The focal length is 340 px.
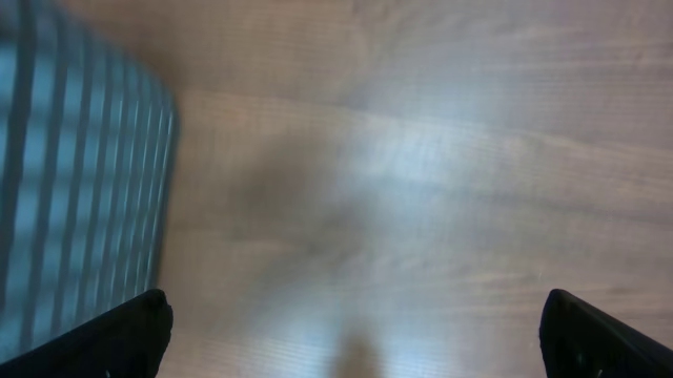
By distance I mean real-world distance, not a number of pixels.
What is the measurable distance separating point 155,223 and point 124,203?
0.081m

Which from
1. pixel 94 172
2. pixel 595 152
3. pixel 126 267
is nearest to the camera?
pixel 94 172

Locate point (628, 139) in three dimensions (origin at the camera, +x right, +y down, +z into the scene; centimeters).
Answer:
(32.8, -5.8, 38.1)

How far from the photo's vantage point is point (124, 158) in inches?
11.36

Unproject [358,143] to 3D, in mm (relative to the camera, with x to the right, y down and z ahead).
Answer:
(23, -54, 392)

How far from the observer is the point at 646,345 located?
0.064m

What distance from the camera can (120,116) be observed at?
272mm

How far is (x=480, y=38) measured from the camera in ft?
1.255

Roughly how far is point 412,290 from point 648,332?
0.274 m

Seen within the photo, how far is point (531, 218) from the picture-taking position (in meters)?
0.389

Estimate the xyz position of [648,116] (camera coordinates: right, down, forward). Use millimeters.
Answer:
(348, -83, 379)

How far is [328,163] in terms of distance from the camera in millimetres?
395

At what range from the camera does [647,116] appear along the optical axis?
0.379m

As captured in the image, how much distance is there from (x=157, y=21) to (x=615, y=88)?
1.738ft

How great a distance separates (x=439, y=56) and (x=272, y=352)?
396 mm

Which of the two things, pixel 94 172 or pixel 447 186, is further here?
pixel 447 186

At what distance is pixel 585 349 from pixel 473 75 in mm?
363

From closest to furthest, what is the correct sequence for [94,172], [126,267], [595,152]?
[94,172], [126,267], [595,152]

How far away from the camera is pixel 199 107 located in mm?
398

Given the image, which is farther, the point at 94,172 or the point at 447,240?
the point at 447,240

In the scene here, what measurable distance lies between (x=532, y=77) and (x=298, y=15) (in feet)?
0.902

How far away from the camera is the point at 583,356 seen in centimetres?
7.8
